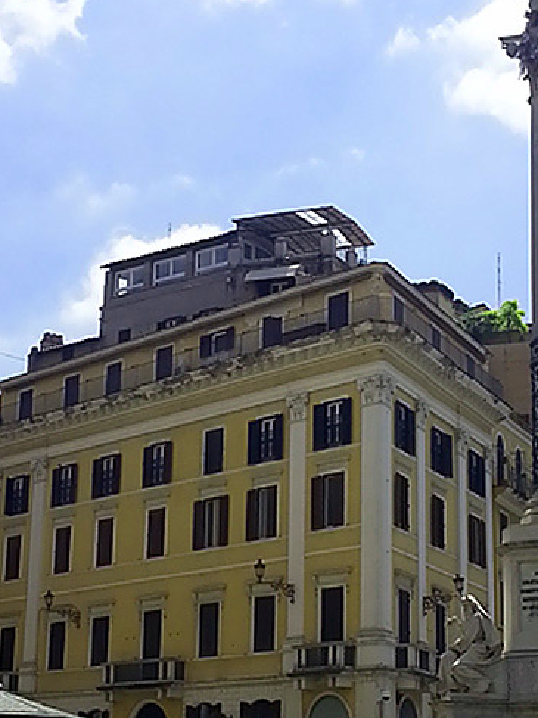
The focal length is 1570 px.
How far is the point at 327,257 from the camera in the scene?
59719 millimetres

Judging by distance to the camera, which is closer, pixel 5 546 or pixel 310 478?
pixel 310 478

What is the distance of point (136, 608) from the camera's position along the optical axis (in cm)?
5224

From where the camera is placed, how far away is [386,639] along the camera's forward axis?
45208 mm

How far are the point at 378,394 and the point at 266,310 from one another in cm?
665

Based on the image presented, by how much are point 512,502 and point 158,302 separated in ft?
53.6

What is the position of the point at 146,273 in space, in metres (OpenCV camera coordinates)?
(-5.02, -3.51, 64.74)

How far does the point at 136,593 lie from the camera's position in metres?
52.3

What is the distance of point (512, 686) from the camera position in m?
26.3

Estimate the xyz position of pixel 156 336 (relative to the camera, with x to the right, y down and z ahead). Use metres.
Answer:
(-3.92, -0.77, 55.17)

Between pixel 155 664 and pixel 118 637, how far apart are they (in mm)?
2950

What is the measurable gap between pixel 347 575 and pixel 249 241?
18.9 meters

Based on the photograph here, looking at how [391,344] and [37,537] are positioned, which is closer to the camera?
[391,344]

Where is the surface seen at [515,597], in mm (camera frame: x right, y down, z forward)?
(4256, 4130, 27170)

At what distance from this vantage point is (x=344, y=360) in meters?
48.0

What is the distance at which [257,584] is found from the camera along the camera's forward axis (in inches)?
1912

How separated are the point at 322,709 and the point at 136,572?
31.2 feet

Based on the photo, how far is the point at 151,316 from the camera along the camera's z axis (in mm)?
63026

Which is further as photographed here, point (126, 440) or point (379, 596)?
point (126, 440)

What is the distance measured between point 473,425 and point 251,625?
1111cm

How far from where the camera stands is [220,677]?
48808 millimetres
